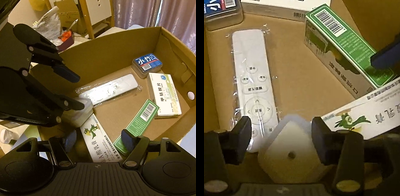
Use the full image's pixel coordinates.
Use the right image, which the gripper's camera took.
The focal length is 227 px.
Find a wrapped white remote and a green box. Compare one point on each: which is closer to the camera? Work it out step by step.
Wrapped white remote: at (254, 85), depth ≈ 24.8 cm
Green box: at (343, 52), depth ≈ 22.0 cm
Comparison: 22.0 < 24.8
Answer: green box
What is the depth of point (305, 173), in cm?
17.9
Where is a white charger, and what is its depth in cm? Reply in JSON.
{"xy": [289, 154], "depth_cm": 18.9}
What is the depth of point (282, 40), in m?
0.292
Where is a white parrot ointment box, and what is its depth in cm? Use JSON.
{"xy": [381, 109], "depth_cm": 18.3}
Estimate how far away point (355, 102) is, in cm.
19.7
